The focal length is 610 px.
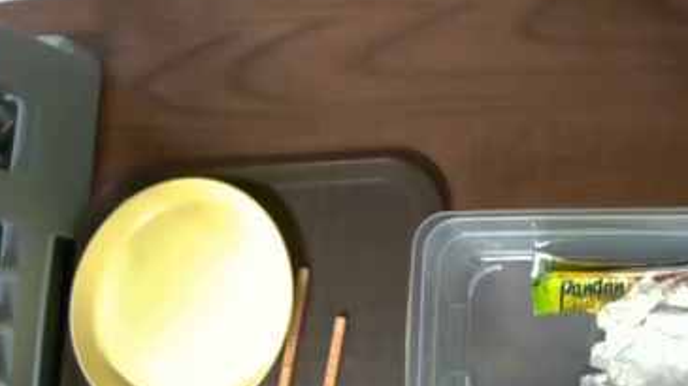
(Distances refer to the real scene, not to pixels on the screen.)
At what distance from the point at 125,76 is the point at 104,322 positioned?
0.215 metres

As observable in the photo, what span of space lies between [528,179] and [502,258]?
62mm

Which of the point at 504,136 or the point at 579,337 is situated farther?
the point at 504,136

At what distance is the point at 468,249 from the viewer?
1.245 feet

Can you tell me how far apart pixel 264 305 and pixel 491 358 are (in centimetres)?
17.4

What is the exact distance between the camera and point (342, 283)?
1.488ft

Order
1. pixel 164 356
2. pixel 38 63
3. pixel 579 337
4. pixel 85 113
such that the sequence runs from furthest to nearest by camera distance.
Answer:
pixel 85 113 > pixel 38 63 > pixel 164 356 > pixel 579 337

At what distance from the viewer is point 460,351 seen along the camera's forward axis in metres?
0.402

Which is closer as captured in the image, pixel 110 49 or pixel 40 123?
pixel 40 123

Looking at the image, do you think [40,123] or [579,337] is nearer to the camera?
[579,337]

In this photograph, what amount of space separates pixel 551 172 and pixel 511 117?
0.169 feet

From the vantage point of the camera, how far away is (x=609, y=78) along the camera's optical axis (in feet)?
1.402

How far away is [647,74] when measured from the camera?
41.9 cm

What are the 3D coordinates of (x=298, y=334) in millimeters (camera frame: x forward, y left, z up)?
(454, 33, -105)

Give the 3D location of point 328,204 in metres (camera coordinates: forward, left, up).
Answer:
(0.474, 0.010, -0.009)

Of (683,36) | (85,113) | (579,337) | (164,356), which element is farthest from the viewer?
(85,113)

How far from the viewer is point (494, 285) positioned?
410 mm

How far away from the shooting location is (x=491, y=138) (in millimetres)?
446

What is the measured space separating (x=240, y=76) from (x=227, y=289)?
7.00 inches

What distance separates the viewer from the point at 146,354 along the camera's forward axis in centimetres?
49.2

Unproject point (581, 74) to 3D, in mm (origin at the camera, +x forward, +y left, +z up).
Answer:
(435, -173, 87)

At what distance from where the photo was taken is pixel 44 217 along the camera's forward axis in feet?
1.671

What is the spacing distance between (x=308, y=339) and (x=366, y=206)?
0.108 metres
